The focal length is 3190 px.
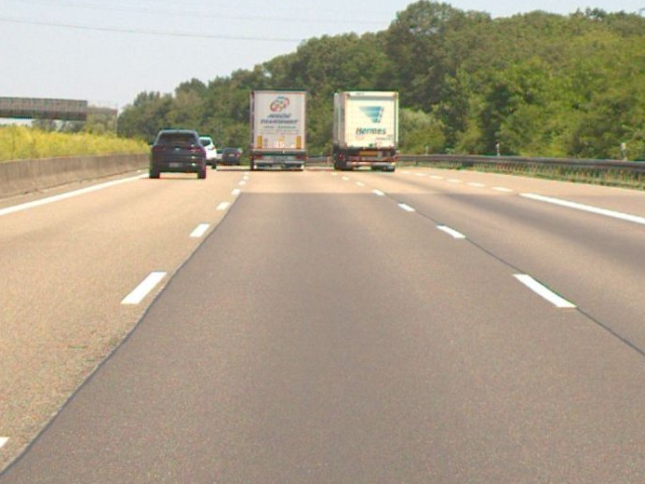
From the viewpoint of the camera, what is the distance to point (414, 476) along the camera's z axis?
45.7ft

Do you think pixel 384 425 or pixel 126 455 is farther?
pixel 384 425

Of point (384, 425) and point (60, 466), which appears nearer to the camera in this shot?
point (60, 466)

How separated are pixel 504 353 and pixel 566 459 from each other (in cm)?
662

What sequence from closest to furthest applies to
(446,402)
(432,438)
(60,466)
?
(60,466) < (432,438) < (446,402)

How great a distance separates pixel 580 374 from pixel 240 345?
3.17m

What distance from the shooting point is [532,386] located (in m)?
18.8

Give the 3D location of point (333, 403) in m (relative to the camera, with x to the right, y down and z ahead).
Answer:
(0.06, 0.88, 17.62)

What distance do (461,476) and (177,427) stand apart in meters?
2.52

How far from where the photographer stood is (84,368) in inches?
776

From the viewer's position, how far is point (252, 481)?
13916 millimetres

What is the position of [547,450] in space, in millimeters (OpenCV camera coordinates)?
(1072, 984, 15185)

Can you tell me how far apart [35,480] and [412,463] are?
6.00ft

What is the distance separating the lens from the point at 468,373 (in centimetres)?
1983

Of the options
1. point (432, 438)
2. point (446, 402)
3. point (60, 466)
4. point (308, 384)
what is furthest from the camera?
point (308, 384)

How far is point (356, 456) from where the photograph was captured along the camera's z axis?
14729 millimetres

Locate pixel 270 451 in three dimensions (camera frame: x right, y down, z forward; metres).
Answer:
(-0.24, 0.97, 14.95)

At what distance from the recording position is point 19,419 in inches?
649

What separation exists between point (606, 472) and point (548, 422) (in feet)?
8.52

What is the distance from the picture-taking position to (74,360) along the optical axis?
20.6m

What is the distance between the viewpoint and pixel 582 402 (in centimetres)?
1781

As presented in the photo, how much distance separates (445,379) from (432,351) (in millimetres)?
2290
